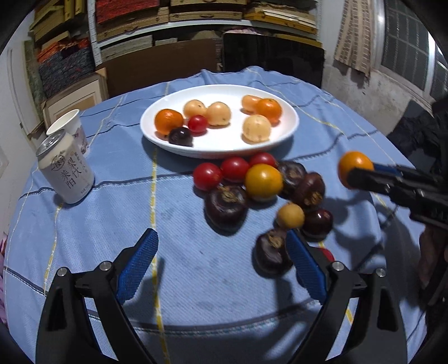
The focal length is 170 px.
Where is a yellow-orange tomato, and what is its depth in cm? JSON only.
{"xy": [168, 119], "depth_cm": 22.0}
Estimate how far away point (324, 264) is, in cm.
6.9
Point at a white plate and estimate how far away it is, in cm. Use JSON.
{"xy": [218, 143], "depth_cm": 23.5}
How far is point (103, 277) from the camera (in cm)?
5.8
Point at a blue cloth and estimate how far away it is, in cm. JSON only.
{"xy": [223, 314], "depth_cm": 10.6}
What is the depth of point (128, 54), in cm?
80.7
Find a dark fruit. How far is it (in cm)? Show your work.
Location: (226, 202)
Endpoints: (226, 185), (226, 230)
Span in pixels = 230 - 185 = 45 px
Actual span ≈ 4.3 cm
Depth = focal length · actual span / span in pixels = 170 · 4.3 / 45 = 16.2 cm
